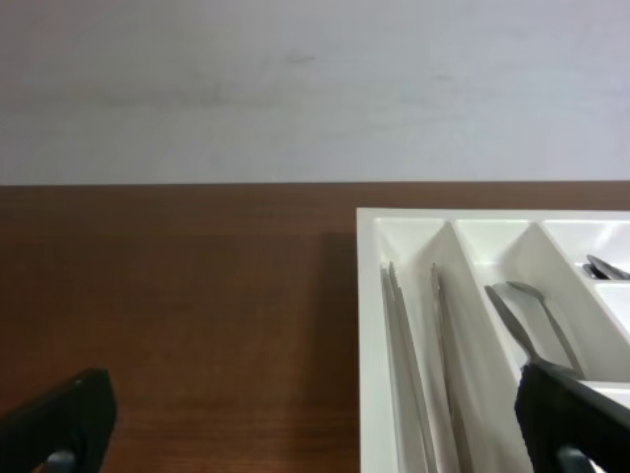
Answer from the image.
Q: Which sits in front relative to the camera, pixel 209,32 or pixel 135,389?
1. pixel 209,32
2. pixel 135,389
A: 2. pixel 135,389
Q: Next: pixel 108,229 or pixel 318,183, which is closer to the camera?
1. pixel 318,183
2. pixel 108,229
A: 2. pixel 108,229
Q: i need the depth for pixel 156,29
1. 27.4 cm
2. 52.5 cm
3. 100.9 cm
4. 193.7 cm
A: 2. 52.5 cm
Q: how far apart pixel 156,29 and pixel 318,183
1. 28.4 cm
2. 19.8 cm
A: 1. 28.4 cm
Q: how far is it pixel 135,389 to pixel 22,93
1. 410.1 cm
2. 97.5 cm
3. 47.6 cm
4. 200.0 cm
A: 3. 47.6 cm
